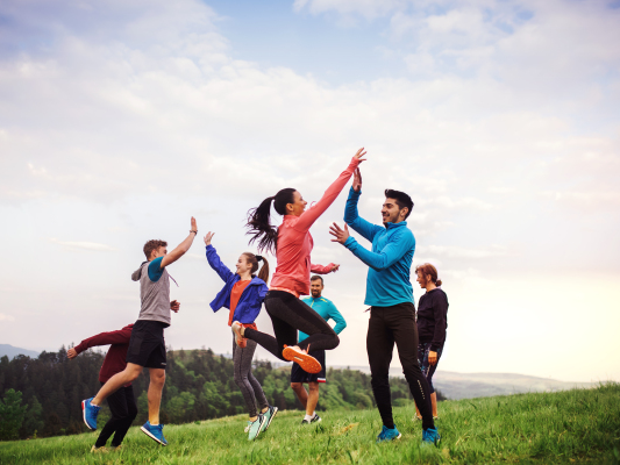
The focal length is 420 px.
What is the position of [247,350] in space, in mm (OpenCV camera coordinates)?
(-1153, 2176, 7629)

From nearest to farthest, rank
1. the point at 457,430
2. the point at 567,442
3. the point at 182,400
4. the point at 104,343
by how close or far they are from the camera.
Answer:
the point at 567,442 → the point at 457,430 → the point at 104,343 → the point at 182,400

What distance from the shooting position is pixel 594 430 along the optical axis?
452 cm

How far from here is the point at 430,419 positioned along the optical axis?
4.74 metres

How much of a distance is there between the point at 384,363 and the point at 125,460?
3.26 meters

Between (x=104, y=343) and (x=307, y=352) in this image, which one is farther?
(x=104, y=343)

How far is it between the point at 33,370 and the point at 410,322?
62.8 meters

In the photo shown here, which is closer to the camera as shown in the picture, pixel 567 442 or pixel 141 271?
pixel 567 442

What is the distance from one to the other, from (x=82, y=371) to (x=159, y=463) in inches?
2326

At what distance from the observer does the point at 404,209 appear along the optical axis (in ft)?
18.1

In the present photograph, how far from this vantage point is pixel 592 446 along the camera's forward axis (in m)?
4.20

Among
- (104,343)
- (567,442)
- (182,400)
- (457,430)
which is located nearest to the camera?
(567,442)

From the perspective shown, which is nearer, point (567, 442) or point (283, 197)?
point (567, 442)

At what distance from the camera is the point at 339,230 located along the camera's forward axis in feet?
15.4

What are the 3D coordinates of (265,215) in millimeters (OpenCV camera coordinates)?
(-672, -247, 6328)

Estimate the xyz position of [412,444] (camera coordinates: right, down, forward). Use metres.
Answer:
(1.00, 2.09, 4.13)

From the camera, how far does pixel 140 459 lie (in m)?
4.88

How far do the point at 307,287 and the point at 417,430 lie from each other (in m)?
2.46

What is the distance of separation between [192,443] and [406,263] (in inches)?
154

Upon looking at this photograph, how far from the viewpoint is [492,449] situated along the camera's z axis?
13.6ft

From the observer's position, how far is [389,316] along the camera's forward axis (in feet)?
16.3

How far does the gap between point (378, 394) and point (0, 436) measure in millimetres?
58503

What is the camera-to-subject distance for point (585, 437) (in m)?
4.29
